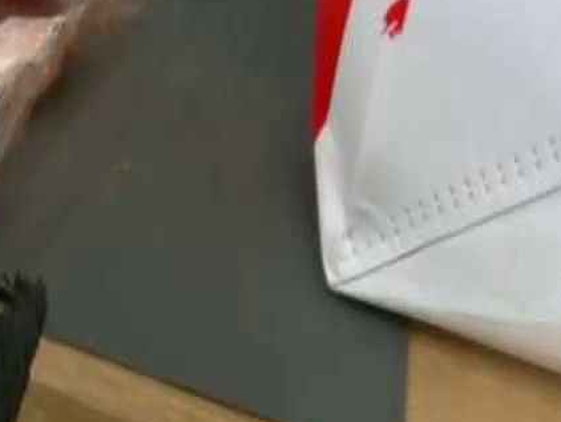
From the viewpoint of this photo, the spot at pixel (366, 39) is 20.7 cm away.
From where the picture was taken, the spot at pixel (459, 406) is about 20.3 cm away.
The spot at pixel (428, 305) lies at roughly 21.3 cm from the camera.
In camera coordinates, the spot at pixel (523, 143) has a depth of 19.2 cm.
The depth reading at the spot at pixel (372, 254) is 21.7 cm.
